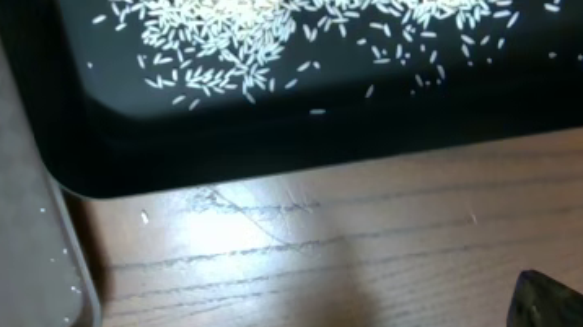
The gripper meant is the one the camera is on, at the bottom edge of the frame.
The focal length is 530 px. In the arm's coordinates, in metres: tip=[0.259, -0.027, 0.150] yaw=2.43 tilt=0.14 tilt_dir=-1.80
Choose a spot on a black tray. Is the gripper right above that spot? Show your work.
Black tray: at (124, 143)
Where the gripper would land: (262, 99)
Gap right in the image ≈ -0.068 m
Gap up in the image ≈ -0.025 m
Image right, in the arm's axes = (cos(yaw), sin(yaw)) = (cos(2.43), sin(2.43)) = (-0.757, 0.653)
Image up, in the arm's axes = (-sin(yaw), cos(yaw)) = (-0.653, -0.757)
Move = gap right × image right + gap up × image up = -0.068 × (-0.757, 0.653) + (-0.025) × (-0.653, -0.757) = (0.068, -0.025) m
Goal = tip + move = (0.259, -0.027) + (0.068, -0.025) = (0.327, -0.052) m
Length of the move = √(0.068² + (-0.025)²) = 0.072 m
Lined up (within 0.02 m)? 0.072 ≥ 0.02, so no
